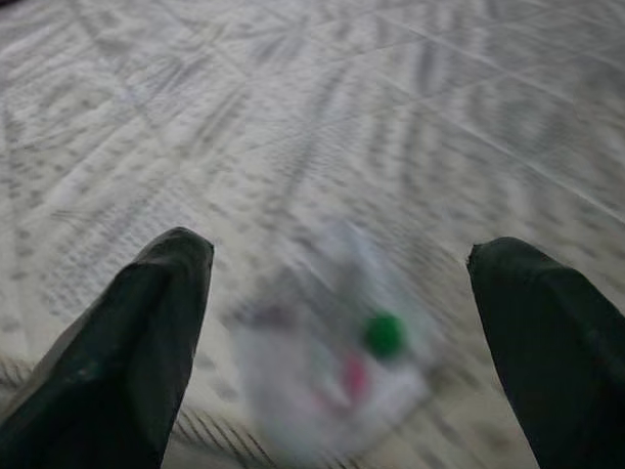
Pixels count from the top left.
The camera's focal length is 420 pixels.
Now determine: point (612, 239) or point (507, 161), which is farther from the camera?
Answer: point (507, 161)
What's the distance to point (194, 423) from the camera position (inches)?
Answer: 6 inches
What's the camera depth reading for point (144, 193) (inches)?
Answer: 10 inches
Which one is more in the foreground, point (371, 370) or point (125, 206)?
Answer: point (371, 370)
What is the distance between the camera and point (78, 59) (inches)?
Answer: 17 inches
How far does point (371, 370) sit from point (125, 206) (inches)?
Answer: 7 inches
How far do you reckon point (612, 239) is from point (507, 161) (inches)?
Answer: 3 inches
